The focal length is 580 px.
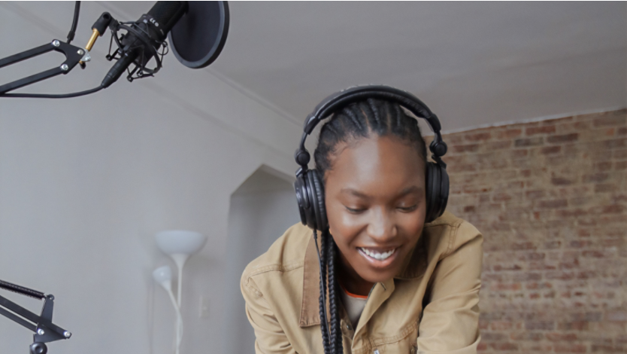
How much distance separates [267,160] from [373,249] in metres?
3.11

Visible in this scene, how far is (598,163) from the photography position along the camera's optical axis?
13.9 feet

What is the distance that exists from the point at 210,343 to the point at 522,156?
2.69m

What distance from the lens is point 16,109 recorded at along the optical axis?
246cm

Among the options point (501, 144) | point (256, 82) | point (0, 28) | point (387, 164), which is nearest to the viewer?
point (387, 164)

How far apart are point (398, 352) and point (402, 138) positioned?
1.67 ft

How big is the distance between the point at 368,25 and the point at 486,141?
6.18ft

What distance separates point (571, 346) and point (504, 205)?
109 cm

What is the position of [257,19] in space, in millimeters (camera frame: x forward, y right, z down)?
(3078, -296, -828)

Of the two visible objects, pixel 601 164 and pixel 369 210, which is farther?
pixel 601 164

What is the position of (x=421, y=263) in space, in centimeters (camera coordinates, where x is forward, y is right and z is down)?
(131, 24, 19)

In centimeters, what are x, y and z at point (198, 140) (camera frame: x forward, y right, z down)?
(357, -70, -22)

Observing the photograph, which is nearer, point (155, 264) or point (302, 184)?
point (302, 184)

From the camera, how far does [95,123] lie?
284 centimetres

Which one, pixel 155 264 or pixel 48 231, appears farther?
pixel 155 264

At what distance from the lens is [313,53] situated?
3463 millimetres

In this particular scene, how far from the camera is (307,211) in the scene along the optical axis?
46.3 inches

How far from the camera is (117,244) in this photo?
9.48 feet

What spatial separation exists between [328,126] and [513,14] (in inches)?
88.2

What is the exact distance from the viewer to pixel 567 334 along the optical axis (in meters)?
4.05

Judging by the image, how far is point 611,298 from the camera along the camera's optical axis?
13.1ft

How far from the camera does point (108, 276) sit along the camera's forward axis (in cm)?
281

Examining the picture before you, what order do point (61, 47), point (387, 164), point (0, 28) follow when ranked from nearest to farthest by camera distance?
1. point (387, 164)
2. point (61, 47)
3. point (0, 28)
